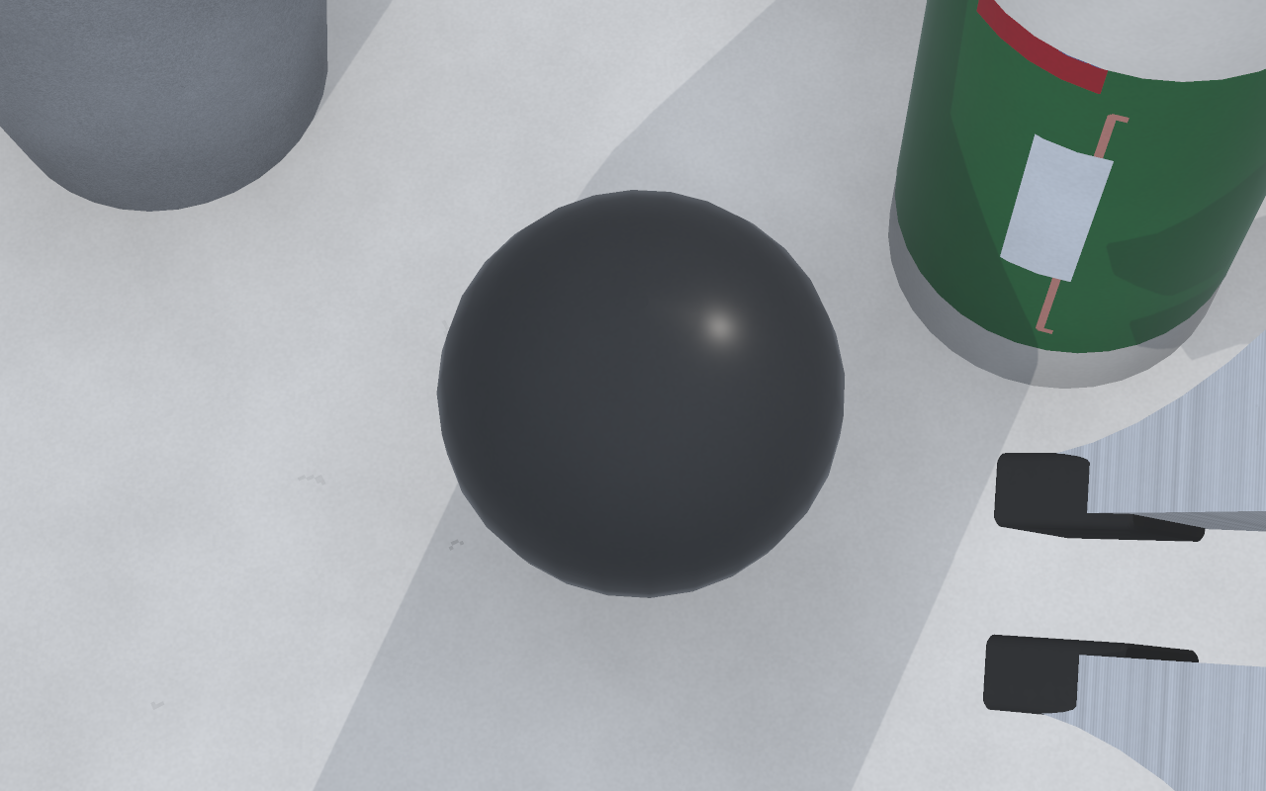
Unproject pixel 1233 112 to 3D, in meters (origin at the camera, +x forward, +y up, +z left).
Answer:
(0.300, 0.040, -0.085)

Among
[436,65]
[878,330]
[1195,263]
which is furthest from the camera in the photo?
[436,65]

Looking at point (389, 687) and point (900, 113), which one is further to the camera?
point (900, 113)

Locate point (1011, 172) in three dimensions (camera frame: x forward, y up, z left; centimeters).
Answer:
(32.6, 3.4, -5.8)

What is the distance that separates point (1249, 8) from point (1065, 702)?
96 millimetres

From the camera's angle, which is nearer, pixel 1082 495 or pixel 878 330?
pixel 1082 495

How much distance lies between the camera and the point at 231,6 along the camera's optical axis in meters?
0.344

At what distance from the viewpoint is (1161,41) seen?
28.3cm

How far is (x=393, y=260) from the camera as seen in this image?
0.397 m

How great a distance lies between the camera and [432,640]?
0.366 metres

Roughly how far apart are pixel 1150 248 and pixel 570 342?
9.5cm

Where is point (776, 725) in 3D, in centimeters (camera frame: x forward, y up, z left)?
(35.8, -5.6, -2.4)

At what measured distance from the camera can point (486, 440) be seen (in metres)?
0.326

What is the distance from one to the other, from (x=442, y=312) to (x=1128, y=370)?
12.5cm

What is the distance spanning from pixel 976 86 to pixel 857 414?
8.2cm

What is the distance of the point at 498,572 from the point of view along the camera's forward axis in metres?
0.370

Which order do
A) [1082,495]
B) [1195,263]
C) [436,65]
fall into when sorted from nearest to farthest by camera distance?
[1082,495]
[1195,263]
[436,65]

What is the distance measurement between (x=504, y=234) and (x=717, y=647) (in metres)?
0.090

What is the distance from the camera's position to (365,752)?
1.173 ft

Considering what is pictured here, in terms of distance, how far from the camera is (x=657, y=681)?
1.186 feet

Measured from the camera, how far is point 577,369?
31.6cm

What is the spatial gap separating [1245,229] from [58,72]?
0.198 m

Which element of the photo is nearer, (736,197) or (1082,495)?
(1082,495)
